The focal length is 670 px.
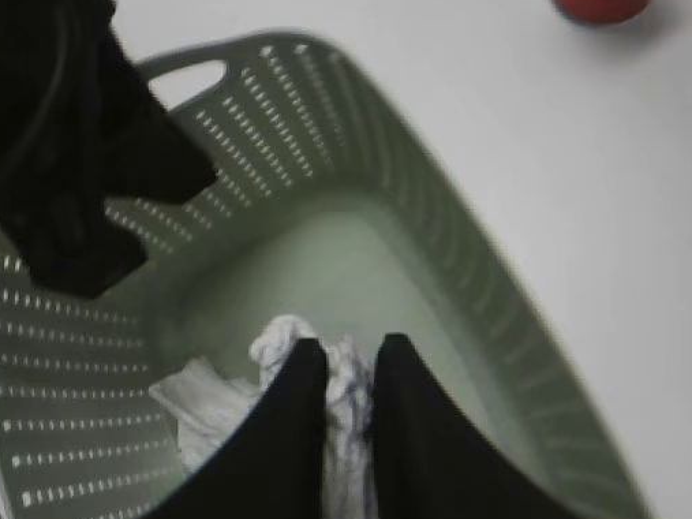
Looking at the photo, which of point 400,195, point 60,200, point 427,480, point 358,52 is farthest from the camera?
point 358,52

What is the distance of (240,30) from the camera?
0.39 meters

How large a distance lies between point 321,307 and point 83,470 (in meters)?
0.12

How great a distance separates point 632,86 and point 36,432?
304 millimetres

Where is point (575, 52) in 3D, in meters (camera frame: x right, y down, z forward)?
(0.118, -0.107, 0.344)

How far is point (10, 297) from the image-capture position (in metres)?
0.23

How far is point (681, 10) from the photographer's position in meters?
0.34

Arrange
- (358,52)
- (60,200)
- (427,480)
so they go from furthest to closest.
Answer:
1. (358,52)
2. (60,200)
3. (427,480)

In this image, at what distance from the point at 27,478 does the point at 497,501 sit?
0.590 feet

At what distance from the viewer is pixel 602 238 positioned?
0.32m

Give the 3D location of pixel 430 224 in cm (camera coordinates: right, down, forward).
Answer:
(3.3, -1.3, 25.7)

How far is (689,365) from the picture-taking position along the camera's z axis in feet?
0.97

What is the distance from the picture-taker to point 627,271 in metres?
0.31

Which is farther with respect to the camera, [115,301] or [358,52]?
[358,52]

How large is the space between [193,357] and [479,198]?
0.16 meters

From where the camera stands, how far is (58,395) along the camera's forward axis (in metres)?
0.24

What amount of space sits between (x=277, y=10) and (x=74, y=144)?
0.783 ft

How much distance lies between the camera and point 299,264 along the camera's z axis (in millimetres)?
311

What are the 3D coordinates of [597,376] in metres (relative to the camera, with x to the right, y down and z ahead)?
(0.113, 0.052, 0.301)

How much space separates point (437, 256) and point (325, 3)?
0.18 m

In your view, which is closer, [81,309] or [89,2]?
[89,2]

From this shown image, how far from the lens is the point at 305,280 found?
0.31 meters
